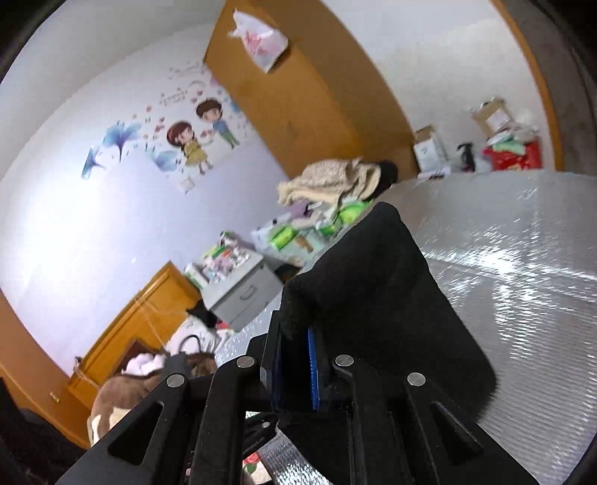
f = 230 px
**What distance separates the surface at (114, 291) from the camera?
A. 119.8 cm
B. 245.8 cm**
A.

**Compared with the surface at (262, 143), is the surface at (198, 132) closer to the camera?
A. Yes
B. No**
A.

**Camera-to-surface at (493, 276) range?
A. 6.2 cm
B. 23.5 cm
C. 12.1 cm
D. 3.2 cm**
B.

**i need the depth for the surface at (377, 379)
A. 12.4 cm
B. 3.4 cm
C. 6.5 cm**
C.

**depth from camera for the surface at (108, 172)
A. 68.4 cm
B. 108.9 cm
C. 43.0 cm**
B.

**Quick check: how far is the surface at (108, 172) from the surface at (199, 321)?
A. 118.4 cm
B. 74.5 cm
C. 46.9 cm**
A.

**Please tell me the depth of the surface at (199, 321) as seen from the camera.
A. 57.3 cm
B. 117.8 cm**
B.

